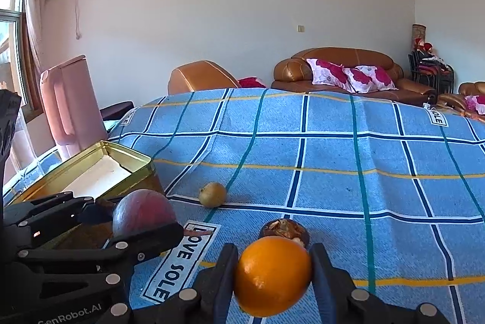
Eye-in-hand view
Input: Hey, how wide's the kiwi? Round it. Reply in plain English.
Output: 3cm
Input: How far are the blue checked cloth at x=416, y=206 and the kiwi at x=212, y=195 from each other? Round it. Reply in plain English.
Output: Around 22cm.
Input: Checking: how far is the orange from my camera right now? Round it. Reply in plain English.
Output: Roughly 9cm.
